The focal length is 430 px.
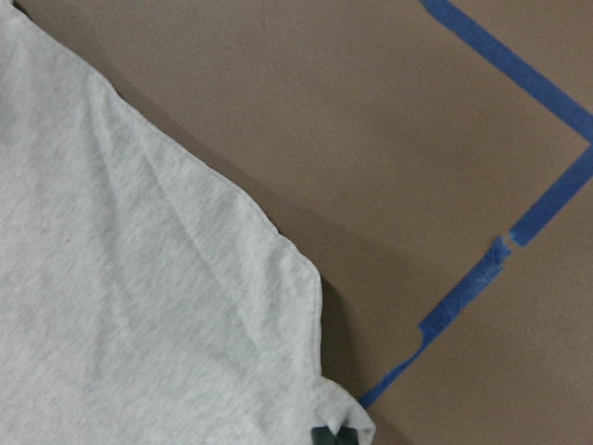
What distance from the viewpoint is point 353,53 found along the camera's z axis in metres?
0.211

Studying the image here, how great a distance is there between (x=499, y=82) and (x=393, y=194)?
0.071m

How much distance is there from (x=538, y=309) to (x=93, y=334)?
0.225 meters

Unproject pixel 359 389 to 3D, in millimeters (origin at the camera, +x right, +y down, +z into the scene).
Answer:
(31, 83, 210)

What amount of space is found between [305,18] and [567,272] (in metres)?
0.174

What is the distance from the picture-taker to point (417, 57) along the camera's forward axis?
0.676ft

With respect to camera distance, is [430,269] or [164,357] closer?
[430,269]

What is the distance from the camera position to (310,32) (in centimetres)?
21.5

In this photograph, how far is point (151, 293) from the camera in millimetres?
226

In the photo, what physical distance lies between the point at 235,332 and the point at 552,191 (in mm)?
165

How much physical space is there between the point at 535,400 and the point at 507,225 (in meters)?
0.081

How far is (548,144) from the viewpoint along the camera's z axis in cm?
19.6

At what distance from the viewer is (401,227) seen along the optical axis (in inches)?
8.15

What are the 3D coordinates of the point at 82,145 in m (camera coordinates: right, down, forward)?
(-0.118, -0.042, 0.234)

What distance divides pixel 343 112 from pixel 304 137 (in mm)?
23

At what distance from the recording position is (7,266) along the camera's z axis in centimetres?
24.0

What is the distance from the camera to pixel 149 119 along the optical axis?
0.753ft

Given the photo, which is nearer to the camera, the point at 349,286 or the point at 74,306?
the point at 349,286

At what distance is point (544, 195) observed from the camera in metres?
0.196

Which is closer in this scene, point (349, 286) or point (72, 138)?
point (349, 286)

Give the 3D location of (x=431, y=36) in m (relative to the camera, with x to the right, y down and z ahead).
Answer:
(0.064, -0.088, 0.205)
